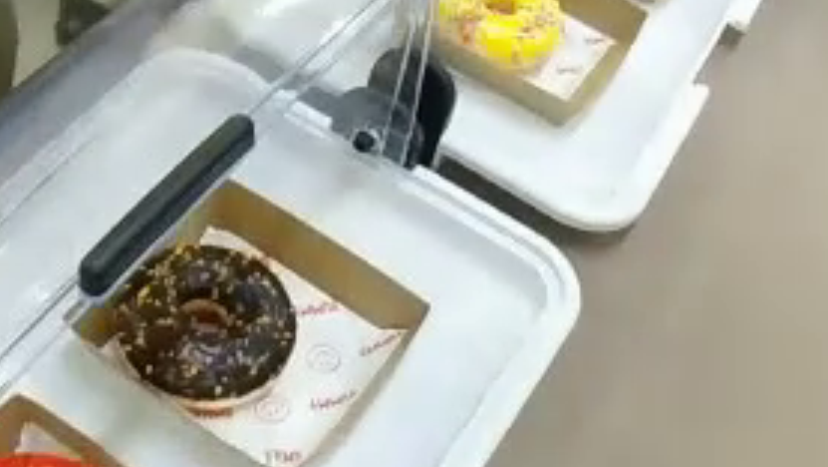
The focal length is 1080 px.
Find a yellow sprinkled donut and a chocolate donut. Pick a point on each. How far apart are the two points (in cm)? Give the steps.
Yellow sprinkled donut: at (491, 4), depth: about 70.9 cm
Chocolate donut: at (207, 318), depth: about 55.3 cm
Offset in the image plane: about 29.4 cm
Depth offset = 70.9 - 55.3 = 15.6 cm
Total distance = sqrt(offset in the image plane^2 + depth offset^2) = sqrt(29.4^2 + 15.6^2) = 33.3 cm
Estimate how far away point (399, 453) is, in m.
0.547
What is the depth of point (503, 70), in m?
0.673
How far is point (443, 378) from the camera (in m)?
0.572
